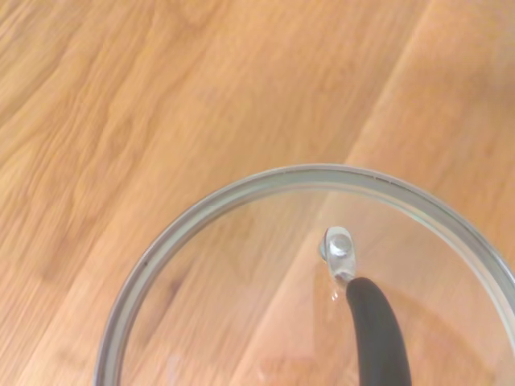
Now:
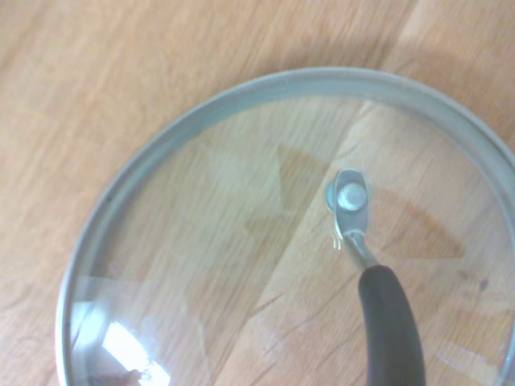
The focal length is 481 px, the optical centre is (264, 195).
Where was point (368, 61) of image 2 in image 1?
[374, 86]
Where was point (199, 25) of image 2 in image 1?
[285, 63]
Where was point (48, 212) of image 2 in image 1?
[201, 160]
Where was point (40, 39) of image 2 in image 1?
[203, 67]
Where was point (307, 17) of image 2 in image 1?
[342, 62]
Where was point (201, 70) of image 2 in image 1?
[285, 87]
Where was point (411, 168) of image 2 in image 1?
[399, 147]
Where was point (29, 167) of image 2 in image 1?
[192, 134]
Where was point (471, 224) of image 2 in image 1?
[434, 183]
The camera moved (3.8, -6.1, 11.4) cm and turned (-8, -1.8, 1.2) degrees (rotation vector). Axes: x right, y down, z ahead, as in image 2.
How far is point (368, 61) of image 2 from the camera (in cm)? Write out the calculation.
Match in image 1: (374, 86)
Lens distortion: small
Without the rotation = (374, 86) rotated by (8, 1.8, -1.2) degrees = (392, 9)
Parallax in y = 9 - 61 = -52 px
Pixels from centre = 9 - 195 = -186 px
Depth = (focal length * move down - pixels from centre * move ahead) / parallax = (481 * (-6.1) - (-186) * 11.4) / (-52) = (-2934.1 - (-2120.4)) / (-52) = -813.7 / (-52) = 15.6 cm
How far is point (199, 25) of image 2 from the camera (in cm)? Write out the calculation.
Match in image 1: (285, 63)
Lens distortion: small
Without the rotation = (285, 63) rotated by (8, 1.8, -1.2) degrees = (298, -14)
Parallax in x = 298 - 199 = 99 px
Pixels from centre = 298 - 264 = 34 px
Depth = (focal length * move right - pixels from centre * move ahead) / parallax = (481 * 3.8 - 34 * 11.4) / 99 = (1827.8 - 387.6) / 99 = 1440.2 / 99 = 14.5 cm
